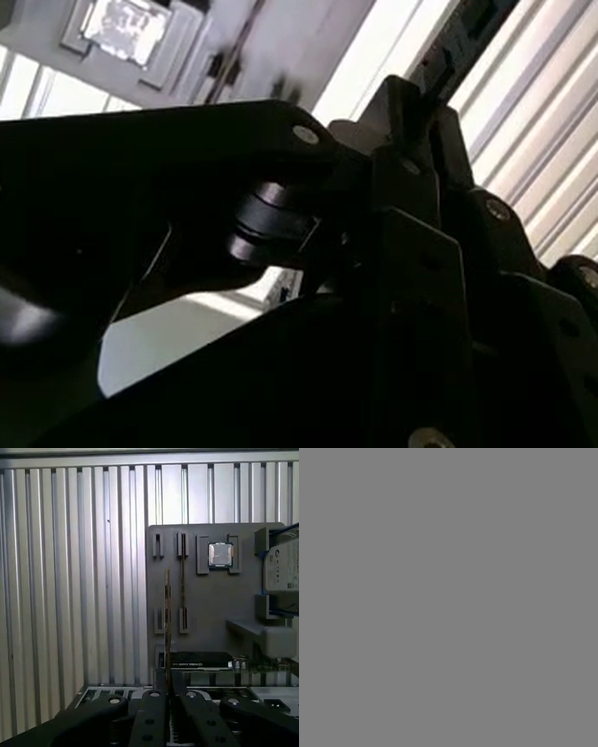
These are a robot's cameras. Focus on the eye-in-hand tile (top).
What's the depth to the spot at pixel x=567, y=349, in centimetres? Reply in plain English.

The spot at pixel x=567, y=349 is at a depth of 8.4 cm.

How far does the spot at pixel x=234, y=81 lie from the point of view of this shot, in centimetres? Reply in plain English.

Measured from the camera, the spot at pixel x=234, y=81 is 37.3 cm away.

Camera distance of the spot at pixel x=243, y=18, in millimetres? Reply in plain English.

From the lens, the spot at pixel x=243, y=18 is about 354 mm away.

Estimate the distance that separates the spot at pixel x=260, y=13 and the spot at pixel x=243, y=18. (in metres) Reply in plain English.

The 3D distance between the spot at pixel x=260, y=13 and the spot at pixel x=243, y=18 comes to 0.010 m.

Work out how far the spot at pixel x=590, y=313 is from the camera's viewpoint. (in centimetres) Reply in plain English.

Along the camera's viewing axis, the spot at pixel x=590, y=313 is 10.7 cm out.

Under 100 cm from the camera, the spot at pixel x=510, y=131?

Yes

